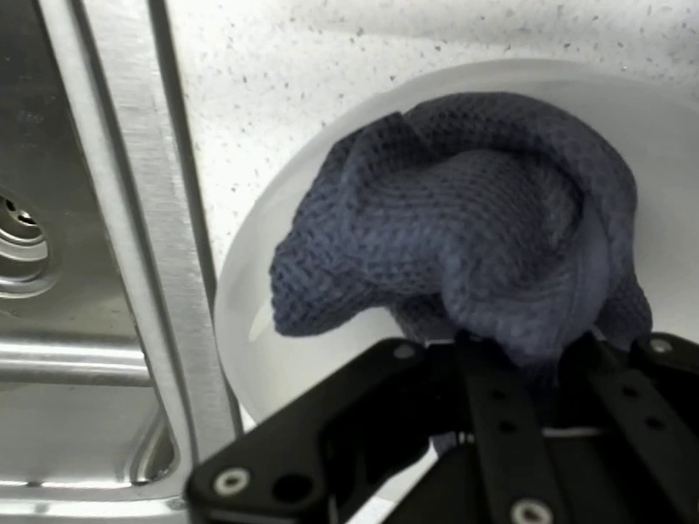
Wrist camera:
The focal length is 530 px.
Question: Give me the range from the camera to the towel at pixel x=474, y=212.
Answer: Approx. 0.113 m.

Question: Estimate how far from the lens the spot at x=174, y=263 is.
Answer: Approx. 0.280 m.

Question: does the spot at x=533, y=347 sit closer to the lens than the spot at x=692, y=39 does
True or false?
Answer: True.

